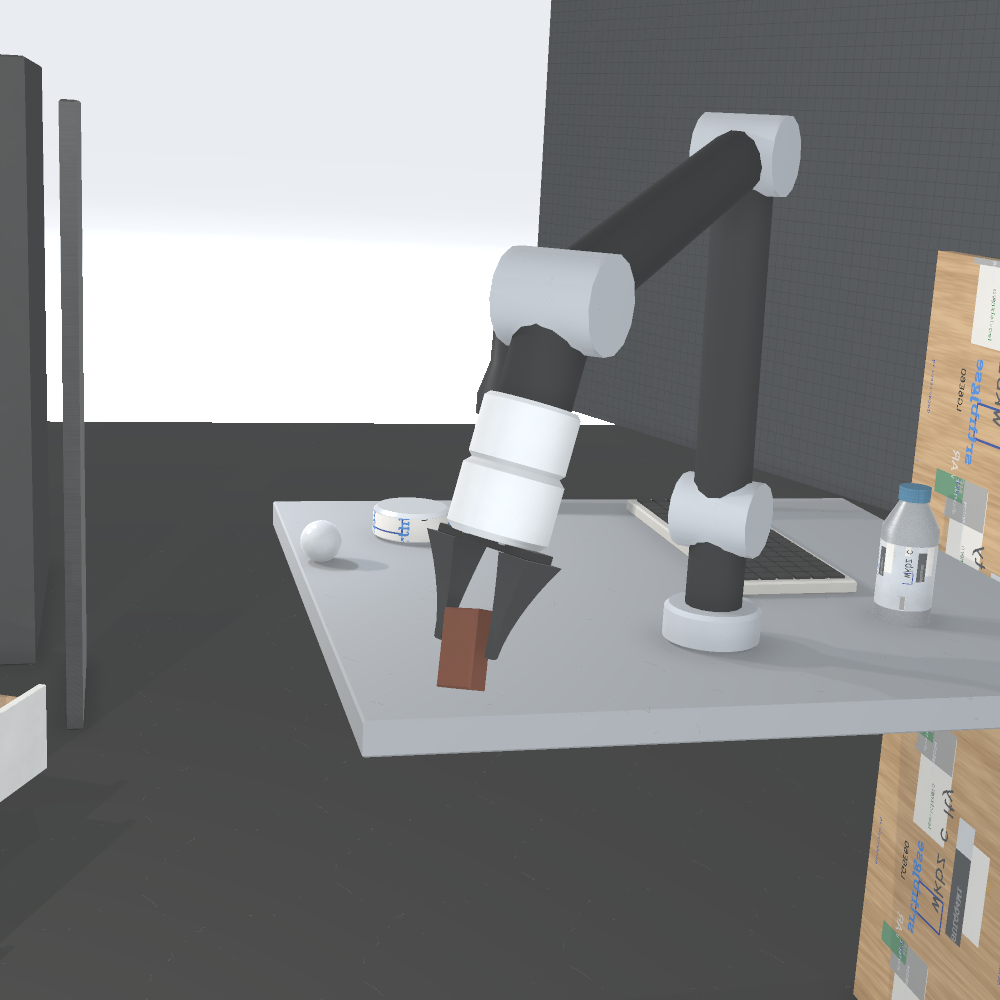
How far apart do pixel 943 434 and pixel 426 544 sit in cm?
71.7

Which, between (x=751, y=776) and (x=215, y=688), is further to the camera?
(x=215, y=688)

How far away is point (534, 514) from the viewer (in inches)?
39.62

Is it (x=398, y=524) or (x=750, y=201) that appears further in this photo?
(x=398, y=524)

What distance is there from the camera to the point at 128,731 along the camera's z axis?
3.053m

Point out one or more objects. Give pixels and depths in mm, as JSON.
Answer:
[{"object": "can", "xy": [408, 520], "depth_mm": 1690}, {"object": "bottle", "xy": [907, 560], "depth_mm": 1489}]

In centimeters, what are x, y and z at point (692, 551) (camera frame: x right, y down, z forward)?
(17.3, 4.6, 140.3)

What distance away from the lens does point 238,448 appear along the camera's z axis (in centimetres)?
569.9

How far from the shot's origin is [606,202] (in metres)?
6.494

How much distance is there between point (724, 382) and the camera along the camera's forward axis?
1347 millimetres

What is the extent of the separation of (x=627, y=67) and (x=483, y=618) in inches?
220.52

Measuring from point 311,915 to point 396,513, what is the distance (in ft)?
3.093

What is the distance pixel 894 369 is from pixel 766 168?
13.314 ft

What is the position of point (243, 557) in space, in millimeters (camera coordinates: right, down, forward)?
(-704, 158, 4297)

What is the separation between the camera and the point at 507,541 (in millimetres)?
1004

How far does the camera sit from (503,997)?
7.174 feet

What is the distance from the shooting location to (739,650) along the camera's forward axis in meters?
1.392

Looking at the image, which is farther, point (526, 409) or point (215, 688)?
point (215, 688)
